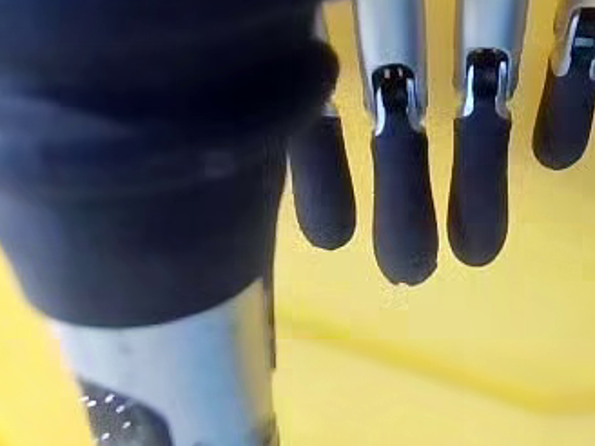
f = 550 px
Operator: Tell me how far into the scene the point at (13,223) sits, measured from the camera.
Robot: 59 millimeters.
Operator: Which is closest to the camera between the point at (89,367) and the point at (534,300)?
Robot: The point at (89,367).
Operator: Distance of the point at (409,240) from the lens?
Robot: 132 millimeters.
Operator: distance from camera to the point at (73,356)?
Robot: 68 millimeters.
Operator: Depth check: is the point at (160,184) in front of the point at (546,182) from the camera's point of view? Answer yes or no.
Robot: Yes.
